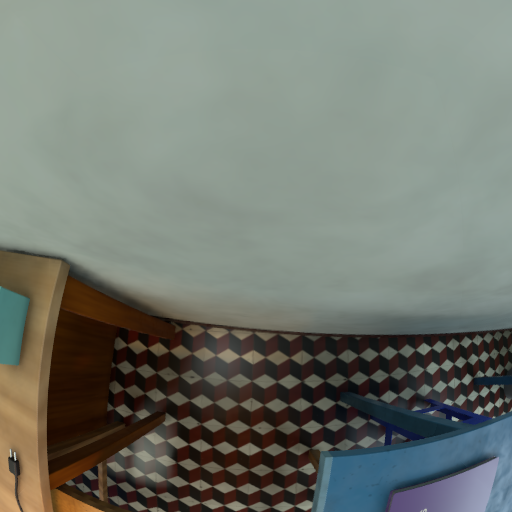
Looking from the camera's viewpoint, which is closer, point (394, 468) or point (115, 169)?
point (115, 169)

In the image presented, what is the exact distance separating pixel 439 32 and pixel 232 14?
0.243ft

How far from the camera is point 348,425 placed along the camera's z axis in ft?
2.948

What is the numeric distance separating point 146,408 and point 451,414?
4.196 feet

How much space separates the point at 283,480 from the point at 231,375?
0.526 metres

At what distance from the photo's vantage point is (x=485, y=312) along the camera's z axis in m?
0.496

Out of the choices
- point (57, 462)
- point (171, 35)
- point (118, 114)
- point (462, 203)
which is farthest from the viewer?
point (57, 462)

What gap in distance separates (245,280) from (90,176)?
9.64 inches

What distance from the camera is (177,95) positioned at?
99 mm

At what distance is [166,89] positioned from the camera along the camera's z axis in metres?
0.095

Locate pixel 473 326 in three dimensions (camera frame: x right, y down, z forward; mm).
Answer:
(845, 274, 754)

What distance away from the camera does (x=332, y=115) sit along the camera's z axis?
103 mm

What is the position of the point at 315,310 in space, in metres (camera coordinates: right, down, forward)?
(0.122, 0.112, 0.524)

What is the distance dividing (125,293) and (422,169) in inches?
24.77

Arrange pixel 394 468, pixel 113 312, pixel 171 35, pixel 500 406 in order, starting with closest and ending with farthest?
pixel 171 35 → pixel 394 468 → pixel 113 312 → pixel 500 406

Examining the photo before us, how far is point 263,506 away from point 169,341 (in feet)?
2.783

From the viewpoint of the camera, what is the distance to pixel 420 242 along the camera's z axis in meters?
0.203

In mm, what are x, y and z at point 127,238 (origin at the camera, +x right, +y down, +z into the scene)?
(-137, -19, 258)

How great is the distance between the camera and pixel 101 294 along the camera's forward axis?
49.5 centimetres

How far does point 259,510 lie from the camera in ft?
2.455

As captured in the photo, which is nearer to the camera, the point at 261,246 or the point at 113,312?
the point at 261,246

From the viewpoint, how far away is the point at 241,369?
993 millimetres

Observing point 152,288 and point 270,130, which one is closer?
point 270,130
